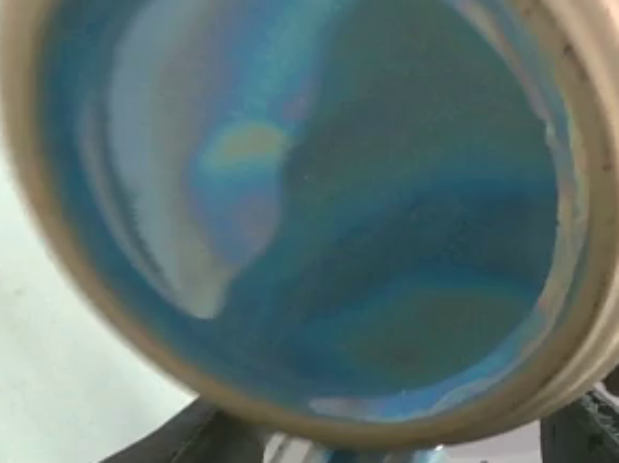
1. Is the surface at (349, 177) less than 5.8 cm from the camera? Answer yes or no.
No
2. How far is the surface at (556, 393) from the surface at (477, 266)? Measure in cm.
1.9
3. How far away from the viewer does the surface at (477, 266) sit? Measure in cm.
10.4
